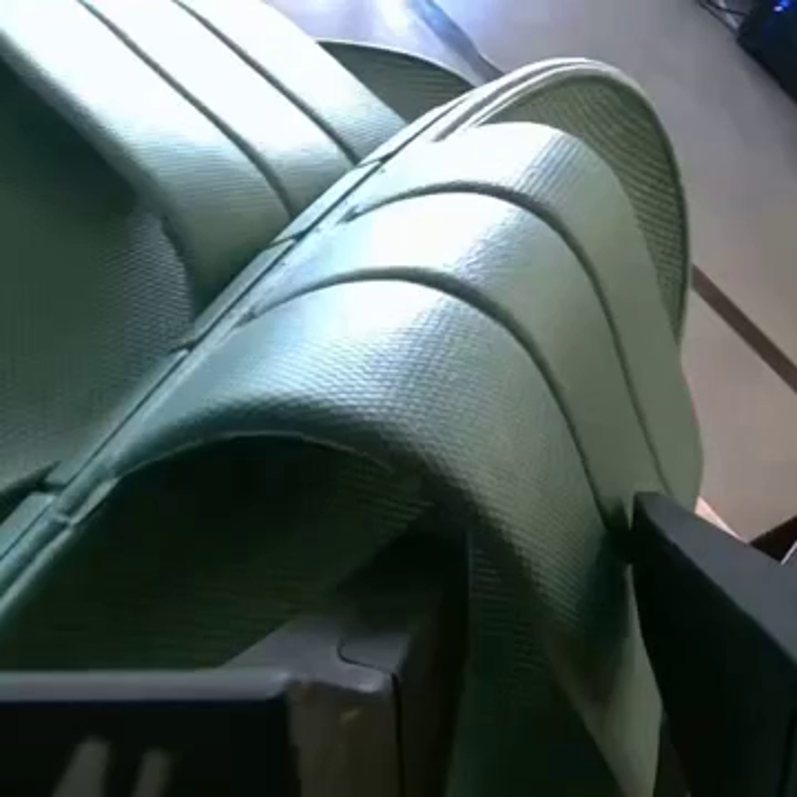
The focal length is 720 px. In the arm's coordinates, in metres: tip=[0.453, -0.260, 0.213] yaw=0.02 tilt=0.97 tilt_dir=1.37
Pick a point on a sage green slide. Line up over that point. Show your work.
Sage green slide: at (432, 333)
Where the gripper would land: (562, 521)
Error right in the image ≈ -0.028 m
Error up in the image ≈ 0.010 m
Image right, in the arm's axes = (cos(yaw), sin(yaw)) = (cos(0.02), sin(0.02)) = (1.000, 0.020)
Image up, in the arm's axes = (-sin(yaw), cos(yaw)) = (-0.020, 1.000)
Move = error right × image right + error up × image up = -0.028 × (1.000, 0.020) + 0.010 × (-0.020, 1.000) = (-0.028, 0.009) m
New position = tip + move = (0.453, -0.260) + (-0.028, 0.009) = (0.425, -0.251) m
Distance to move = √((-0.028)² + 0.009²) = 0.029 m
Lined up already (within 0.02 m)? 0.029 ≥ 0.02, so no
